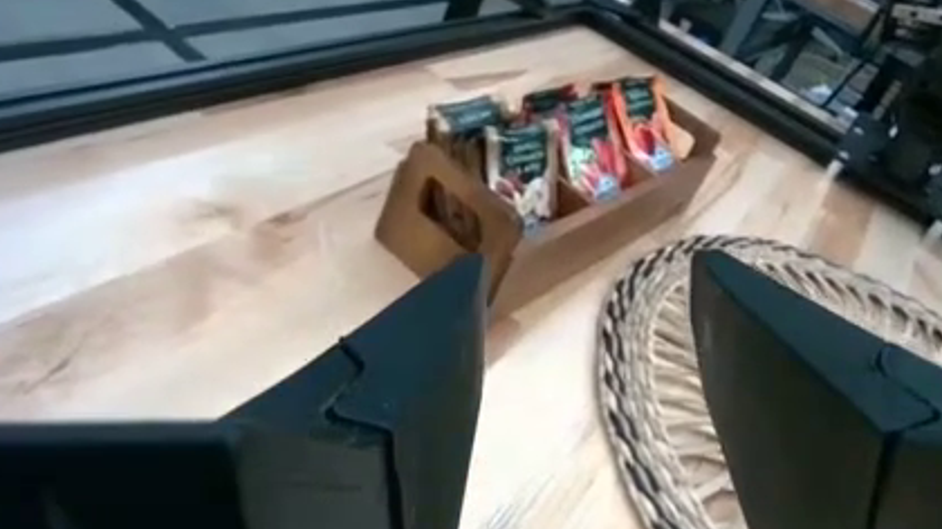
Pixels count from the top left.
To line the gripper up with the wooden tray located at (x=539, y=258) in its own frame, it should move 0.5 cm left and 11.0 cm down.
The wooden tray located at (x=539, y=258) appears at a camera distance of 35.6 cm.
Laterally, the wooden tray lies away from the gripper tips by 0.5 cm left.
